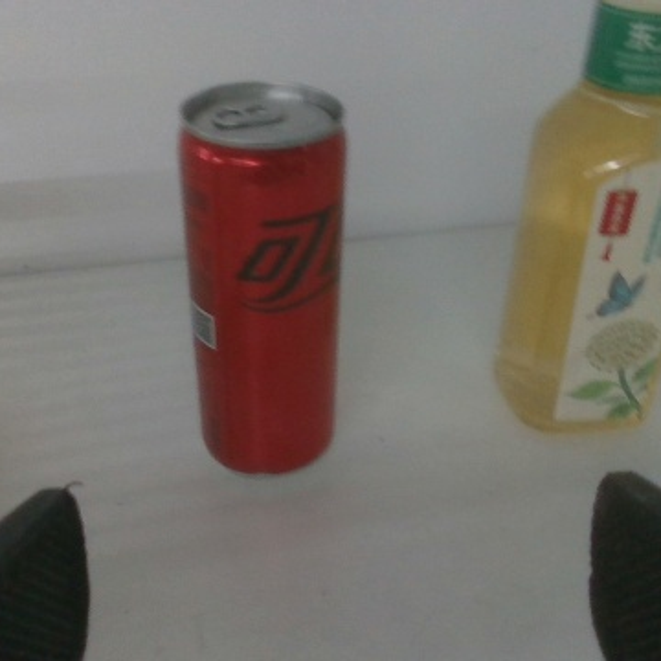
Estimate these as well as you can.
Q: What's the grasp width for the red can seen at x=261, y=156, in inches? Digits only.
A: 2.0
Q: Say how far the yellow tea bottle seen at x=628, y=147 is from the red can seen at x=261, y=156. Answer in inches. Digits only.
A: 5.0
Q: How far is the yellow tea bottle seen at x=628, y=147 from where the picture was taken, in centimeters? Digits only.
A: 28.1
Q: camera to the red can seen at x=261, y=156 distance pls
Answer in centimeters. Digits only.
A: 24.8
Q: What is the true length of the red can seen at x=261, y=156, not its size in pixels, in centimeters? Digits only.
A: 14.6
